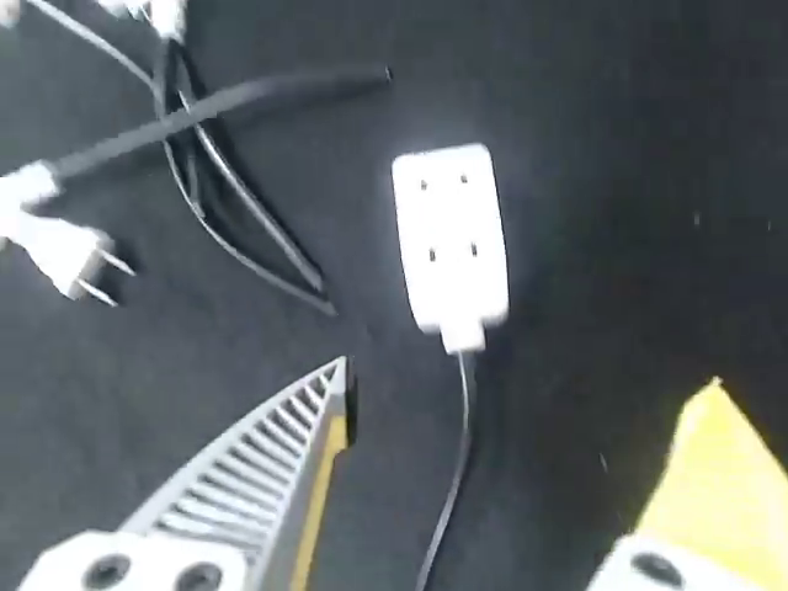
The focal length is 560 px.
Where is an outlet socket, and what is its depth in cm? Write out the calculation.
Location: (448, 235)
Opposite edges: (402, 256), (503, 243)
Size in the image = √((503 − 402)² + (256 − 243)²) = 102 px
Actual size ≈ 2.9 cm
Distance from the camera = focal length × actual size / size in the image = 560 × 2.9 / 102 = 15.9 cm
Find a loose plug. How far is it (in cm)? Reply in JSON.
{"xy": [72, 256], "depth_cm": 20.2}
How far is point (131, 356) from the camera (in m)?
0.202
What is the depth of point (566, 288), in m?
0.177
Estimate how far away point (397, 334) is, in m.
0.185
